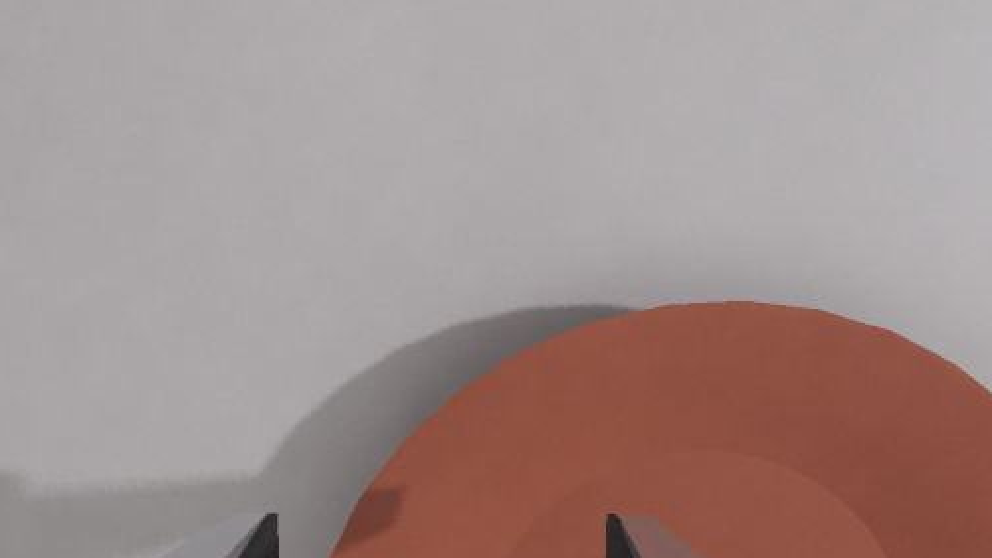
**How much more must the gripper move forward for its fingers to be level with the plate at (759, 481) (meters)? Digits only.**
0.047

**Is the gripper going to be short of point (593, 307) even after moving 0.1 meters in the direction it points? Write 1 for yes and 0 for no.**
0

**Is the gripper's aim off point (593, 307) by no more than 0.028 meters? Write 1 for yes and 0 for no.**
0

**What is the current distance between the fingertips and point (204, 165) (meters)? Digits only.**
0.125

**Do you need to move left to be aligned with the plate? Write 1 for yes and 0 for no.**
0

